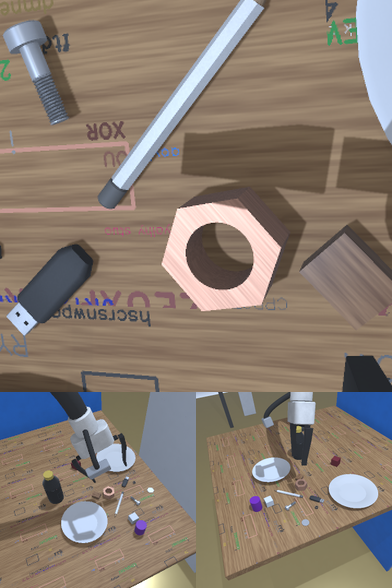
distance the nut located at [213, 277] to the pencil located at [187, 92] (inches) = 2.7
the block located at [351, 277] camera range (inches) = 8.5
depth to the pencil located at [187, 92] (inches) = 8.7
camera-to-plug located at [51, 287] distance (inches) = 10.0
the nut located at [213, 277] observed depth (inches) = 9.0
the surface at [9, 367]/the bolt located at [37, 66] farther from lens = surface at [9, 367]
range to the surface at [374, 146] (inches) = 8.4
